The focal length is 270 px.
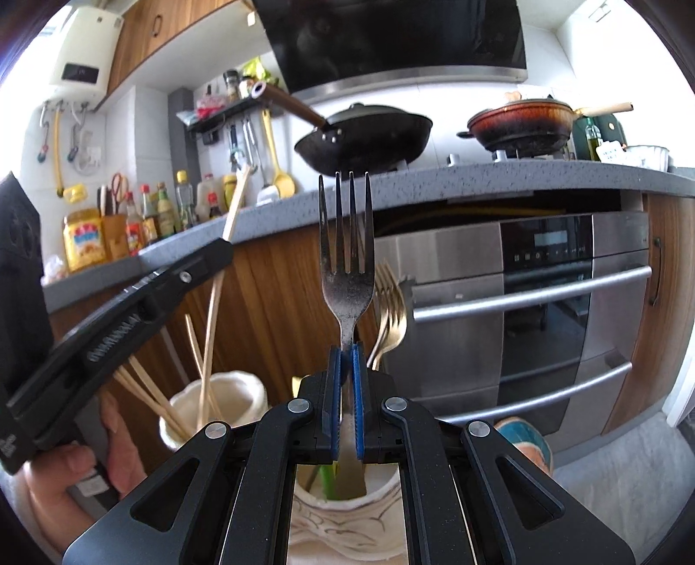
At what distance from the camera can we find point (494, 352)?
39.0 centimetres

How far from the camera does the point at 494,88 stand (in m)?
0.676

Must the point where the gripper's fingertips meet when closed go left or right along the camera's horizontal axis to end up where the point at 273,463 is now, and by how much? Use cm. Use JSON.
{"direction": "left", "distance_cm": 2.0}

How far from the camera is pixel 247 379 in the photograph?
0.176 metres

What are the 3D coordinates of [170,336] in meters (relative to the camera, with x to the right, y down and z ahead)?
(-0.405, 0.113, 0.507)

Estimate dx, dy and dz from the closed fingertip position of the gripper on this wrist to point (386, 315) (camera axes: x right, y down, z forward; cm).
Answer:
(2.4, -1.8, 4.7)

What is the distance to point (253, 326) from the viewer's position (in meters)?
0.450

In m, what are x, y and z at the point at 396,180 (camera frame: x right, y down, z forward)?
(0.061, -0.135, 0.316)

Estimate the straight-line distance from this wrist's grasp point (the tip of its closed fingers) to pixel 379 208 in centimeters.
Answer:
24.8

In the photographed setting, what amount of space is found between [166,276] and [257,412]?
9.2 centimetres

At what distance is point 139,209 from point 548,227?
108.4 centimetres

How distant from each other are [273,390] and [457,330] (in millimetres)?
360

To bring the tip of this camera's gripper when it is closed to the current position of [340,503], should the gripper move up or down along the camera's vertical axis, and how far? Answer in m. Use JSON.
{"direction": "down", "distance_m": 0.075}

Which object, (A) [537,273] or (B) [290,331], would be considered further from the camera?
(B) [290,331]

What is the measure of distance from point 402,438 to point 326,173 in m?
0.648

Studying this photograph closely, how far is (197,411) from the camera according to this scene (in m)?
0.162

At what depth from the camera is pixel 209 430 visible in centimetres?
6.2

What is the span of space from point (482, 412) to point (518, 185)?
36.8 centimetres

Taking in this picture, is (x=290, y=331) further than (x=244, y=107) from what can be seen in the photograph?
No

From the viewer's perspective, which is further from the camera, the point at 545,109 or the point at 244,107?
the point at 244,107

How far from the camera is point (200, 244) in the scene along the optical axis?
1.277ft

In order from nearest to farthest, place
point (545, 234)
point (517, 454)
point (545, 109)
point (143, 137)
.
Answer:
point (517, 454) < point (545, 234) < point (545, 109) < point (143, 137)

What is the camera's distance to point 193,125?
2.541ft

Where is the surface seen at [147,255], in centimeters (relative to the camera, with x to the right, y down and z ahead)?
(-39.7, -6.3, 41.9)

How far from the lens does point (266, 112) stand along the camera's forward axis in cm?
79.2

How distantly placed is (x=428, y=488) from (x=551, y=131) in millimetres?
717

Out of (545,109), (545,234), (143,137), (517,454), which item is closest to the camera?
(517,454)
